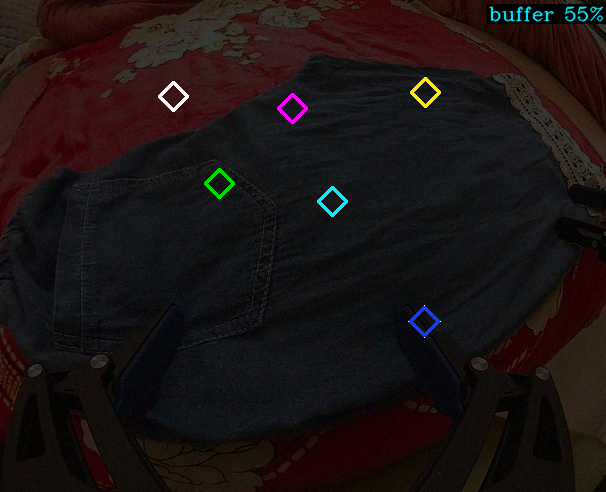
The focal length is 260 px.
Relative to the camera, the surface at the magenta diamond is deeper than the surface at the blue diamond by 0.063 m.
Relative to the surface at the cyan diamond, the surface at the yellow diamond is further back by 0.054 m.
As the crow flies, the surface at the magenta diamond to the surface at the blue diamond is 0.145 m.
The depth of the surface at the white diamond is 0.191 m.
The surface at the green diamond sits 0.131 m from the camera.
